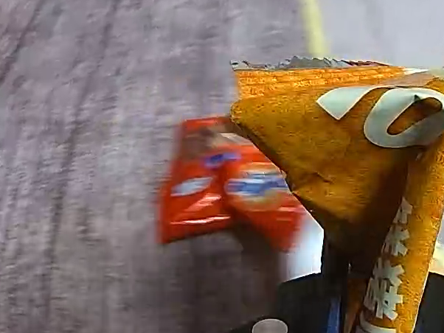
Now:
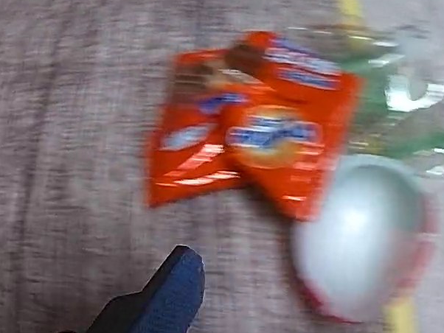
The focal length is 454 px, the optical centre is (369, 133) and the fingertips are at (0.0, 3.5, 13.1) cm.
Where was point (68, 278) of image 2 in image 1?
[90, 296]
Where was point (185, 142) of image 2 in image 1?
[191, 190]
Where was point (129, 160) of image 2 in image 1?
[144, 204]
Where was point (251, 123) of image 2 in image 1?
[245, 176]
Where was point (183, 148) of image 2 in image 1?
[189, 194]
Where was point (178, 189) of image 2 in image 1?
[185, 227]
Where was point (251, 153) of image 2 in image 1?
[245, 199]
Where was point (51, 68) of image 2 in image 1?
[74, 126]
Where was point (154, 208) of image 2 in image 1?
[165, 243]
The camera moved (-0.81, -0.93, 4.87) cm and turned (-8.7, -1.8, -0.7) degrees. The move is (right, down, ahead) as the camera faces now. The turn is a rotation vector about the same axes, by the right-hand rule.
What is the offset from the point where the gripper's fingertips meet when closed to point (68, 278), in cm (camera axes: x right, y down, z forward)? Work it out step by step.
Same point in image 1: (90, 296)
Lens distortion: too large to triangulate
Estimated depth ~ 15.3 cm
Right of the camera ~ -12.7 cm
Down from the camera ~ 6.1 cm
From the fingertips = (right, down, depth) - fingertips = (-12.7, 6.1, 15.3) - (0.0, 3.5, 13.1) = (-12.7, 2.6, 2.2) cm
Would the fingertips close on that exact spot? no
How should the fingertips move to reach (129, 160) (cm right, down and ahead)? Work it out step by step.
Same point in image 1: (144, 204)
Lens distortion: large, but it mostly cancels out here
Without the rotation = (144, 204) rotated by (8.7, 1.8, 0.7) degrees = (164, 131)
Parallax in x = 164 - 129 = 35 px
Pixels from centre = 164 - 369 = -205 px
Depth = (focal length * move right - pixels from centre * move ahead) / parallax = (454 * (-0.81) - (-205) * 4.87) / 35 = (-367.74 - (-998.35)) / 35 = 630.61 / 35 = 18.0 cm
Right of the camera ~ -10.6 cm
Down from the camera ~ 1.2 cm
From the fingertips = (right, down, depth) - fingertips = (-10.6, 1.2, 18.0) - (0.0, 3.5, 13.1) = (-10.6, -2.3, 4.9) cm
Would the fingertips close on that exact spot? no
